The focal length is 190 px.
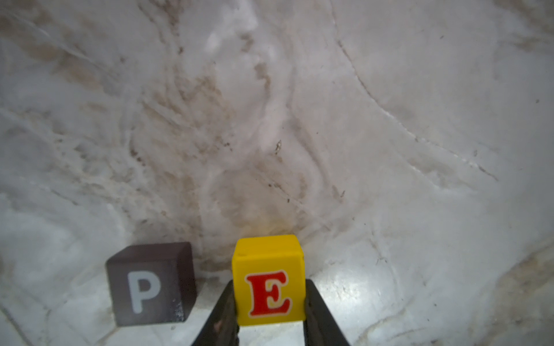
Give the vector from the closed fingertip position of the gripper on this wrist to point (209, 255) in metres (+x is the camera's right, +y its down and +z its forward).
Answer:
(-0.032, -0.016, 0.001)

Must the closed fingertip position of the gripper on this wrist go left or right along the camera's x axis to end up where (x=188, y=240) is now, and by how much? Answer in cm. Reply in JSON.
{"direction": "left", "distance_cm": 4.2}

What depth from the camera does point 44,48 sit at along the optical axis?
83 millimetres

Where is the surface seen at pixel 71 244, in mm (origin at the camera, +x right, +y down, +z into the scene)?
(-97, 29, 93)

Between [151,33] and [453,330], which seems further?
[453,330]

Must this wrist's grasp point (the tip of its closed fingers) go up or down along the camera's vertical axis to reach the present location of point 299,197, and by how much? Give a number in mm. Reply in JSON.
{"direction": "up", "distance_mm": 42}

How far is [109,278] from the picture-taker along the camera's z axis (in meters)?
0.080

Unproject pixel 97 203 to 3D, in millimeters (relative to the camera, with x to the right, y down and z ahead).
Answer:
(-83, 10, 91)

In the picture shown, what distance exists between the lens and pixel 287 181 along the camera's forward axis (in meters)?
0.092

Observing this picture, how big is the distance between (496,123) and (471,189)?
31mm

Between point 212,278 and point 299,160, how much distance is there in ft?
0.228

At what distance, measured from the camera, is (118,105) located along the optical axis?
8.6 cm

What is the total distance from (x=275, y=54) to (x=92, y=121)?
86 millimetres

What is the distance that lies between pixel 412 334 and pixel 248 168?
0.120 metres

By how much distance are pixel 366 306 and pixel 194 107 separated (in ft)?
0.412

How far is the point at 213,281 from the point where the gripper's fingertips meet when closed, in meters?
0.030

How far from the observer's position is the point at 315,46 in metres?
0.086

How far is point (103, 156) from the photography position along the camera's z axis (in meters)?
0.089

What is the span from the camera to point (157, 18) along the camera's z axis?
83 mm

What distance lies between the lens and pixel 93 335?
100mm

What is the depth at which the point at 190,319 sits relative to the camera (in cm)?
10.0

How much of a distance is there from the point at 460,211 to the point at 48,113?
197 mm

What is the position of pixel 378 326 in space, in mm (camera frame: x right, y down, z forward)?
(56, 73, 103)
